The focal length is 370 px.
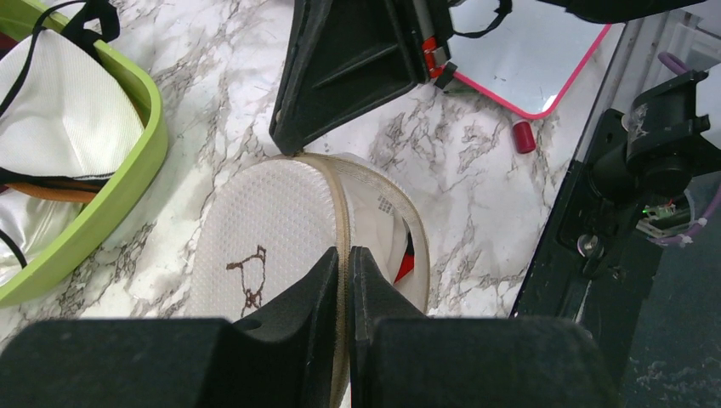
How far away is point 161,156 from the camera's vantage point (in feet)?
1.279

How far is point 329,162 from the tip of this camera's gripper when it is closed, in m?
0.049

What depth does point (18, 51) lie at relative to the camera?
0.307 m

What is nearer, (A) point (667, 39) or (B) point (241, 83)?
(B) point (241, 83)

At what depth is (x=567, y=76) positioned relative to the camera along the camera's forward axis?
42.7cm

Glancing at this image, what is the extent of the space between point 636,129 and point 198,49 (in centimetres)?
49.2

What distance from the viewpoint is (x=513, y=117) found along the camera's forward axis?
45.2 cm

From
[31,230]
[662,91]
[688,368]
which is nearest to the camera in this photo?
[662,91]

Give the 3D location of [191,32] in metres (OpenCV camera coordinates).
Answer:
(-0.220, -0.225, 0.467)

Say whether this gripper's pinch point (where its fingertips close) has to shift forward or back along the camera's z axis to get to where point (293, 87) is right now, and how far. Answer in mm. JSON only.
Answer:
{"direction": "forward", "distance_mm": 30}

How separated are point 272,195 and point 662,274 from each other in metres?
0.449

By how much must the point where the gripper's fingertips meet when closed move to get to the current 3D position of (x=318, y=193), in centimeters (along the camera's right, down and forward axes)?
(-1.3, -2.5, 1.3)

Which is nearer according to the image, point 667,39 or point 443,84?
point 443,84

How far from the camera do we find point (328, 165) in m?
0.171

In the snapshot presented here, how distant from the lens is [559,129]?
459 mm

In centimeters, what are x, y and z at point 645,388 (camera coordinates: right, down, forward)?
(28.6, 18.2, 37.1)

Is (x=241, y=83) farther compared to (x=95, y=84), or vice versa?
(x=241, y=83)

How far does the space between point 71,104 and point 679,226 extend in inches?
25.95

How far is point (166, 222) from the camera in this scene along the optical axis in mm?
391

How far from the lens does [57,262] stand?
1.055 ft

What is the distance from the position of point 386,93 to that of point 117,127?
1.030 ft

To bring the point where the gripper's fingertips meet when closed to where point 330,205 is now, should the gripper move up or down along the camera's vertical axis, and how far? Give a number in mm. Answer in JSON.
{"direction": "up", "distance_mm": 20}

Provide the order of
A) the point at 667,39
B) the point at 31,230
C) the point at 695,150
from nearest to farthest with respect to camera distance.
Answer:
the point at 695,150 < the point at 31,230 < the point at 667,39

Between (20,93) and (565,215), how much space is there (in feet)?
1.800

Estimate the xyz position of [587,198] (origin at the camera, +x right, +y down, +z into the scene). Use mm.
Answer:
(261, -12, 426)

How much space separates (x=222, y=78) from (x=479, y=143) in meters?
0.323

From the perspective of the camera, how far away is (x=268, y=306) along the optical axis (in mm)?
87
